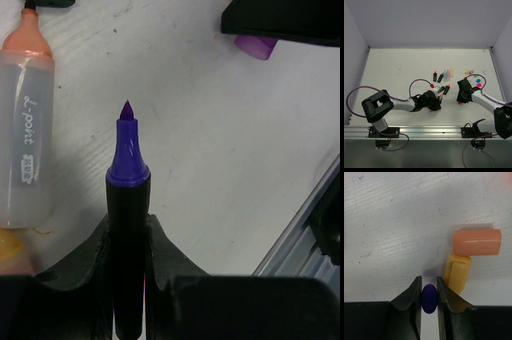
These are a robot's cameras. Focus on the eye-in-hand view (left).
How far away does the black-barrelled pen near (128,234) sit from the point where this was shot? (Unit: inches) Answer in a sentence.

That's 4.3 inches.

